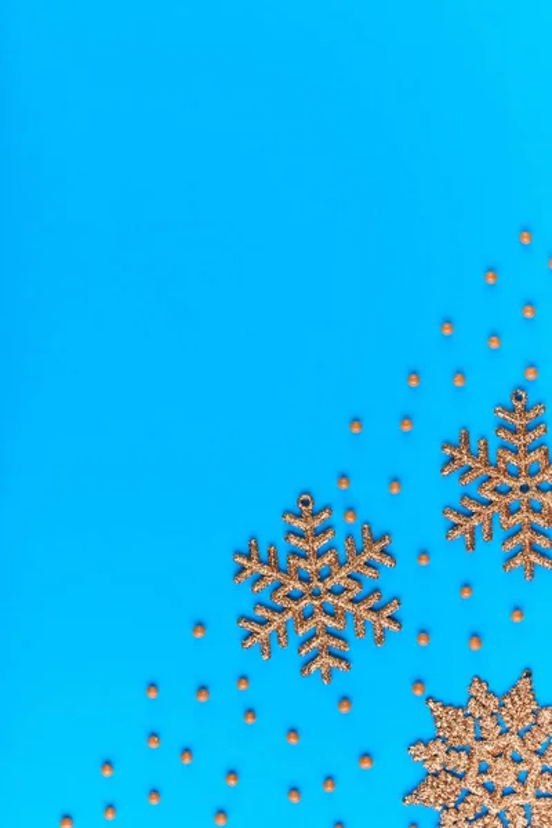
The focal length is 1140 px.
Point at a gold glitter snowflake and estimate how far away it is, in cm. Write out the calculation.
Location: (316, 591)
Endpoints: (305, 494), (327, 683)
Apparent size = √((327 − 305)² + (683 − 494)²) = 190 px
Actual size ≈ 10.0 cm
Distance = focal length × actual size ÷ apparent size = 1140 × 10.0 ÷ 190 = 60.0 cm
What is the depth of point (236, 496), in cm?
60.4
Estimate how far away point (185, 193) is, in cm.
61.3
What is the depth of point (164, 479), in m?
0.60
